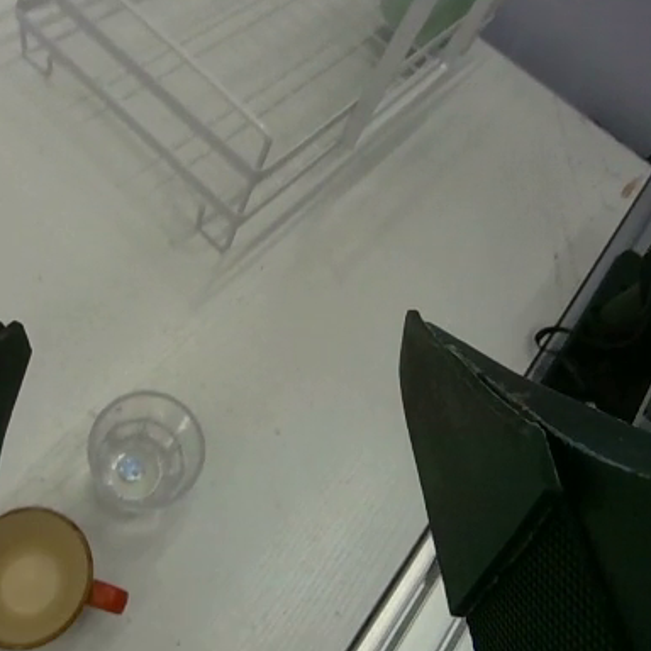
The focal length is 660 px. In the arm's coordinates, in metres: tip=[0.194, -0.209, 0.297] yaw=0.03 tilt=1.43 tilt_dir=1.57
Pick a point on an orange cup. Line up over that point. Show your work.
Orange cup: at (27, 585)
Going straight down, the gripper lands at: (115, 561)
Gap right in the image ≈ -0.045 m
Gap up in the image ≈ -0.020 m
Image right, in the arm's axes = (cos(yaw), sin(yaw)) = (cos(0.03), sin(0.03)) = (1.000, 0.030)
Image up, in the arm's axes = (-sin(yaw), cos(yaw)) = (-0.030, 1.000)
Move = gap right × image right + gap up × image up = -0.045 × (1.000, 0.030) + (-0.020) × (-0.030, 1.000) = (-0.044, -0.021) m
Target = tip + move = (0.194, -0.209) + (-0.044, -0.021) = (0.150, -0.230) m
Distance to move = √((-0.044)² + (-0.021)²) = 0.049 m
Lined up to begin with (within 0.02 m)? 0.049 ≥ 0.02, so no
